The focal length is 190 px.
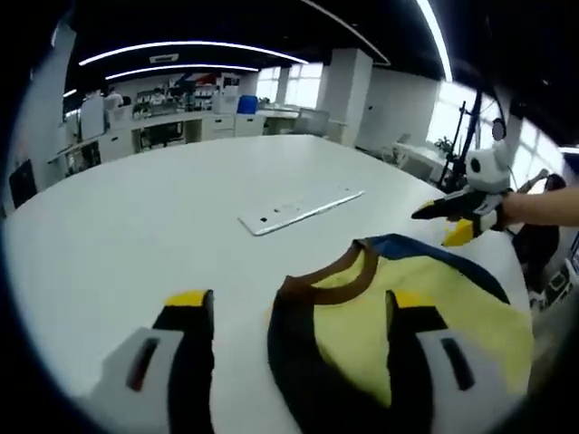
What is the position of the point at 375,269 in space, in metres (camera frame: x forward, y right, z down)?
(0.226, 0.112, 0.070)

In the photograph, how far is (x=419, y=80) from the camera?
117.62 inches

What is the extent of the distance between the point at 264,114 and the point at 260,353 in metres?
2.555

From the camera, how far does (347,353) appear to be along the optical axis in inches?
5.04

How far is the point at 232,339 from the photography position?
0.465 feet

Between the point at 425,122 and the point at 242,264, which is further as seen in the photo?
the point at 425,122

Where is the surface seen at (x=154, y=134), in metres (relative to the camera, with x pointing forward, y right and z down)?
(2.097, -2.007, -1.187)

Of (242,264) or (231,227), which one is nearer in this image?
(242,264)

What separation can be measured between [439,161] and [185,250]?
8.122 feet

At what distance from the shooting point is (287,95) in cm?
539.7

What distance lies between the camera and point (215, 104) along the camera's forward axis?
1.939 meters

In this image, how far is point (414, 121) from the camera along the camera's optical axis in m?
3.525

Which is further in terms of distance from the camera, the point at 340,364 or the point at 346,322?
the point at 346,322

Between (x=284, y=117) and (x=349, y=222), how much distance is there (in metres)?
2.607

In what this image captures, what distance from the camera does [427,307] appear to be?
7.3 centimetres

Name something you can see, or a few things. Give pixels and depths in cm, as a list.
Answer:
- white table [135,226]: 23.5 cm
- flat white strip [303,209]: 34.0 cm
- brown collar [330,279]: 20.5 cm
- garment [424,307]: 7.4 cm

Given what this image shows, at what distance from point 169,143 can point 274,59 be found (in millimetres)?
4993

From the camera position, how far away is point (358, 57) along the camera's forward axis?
2990 mm
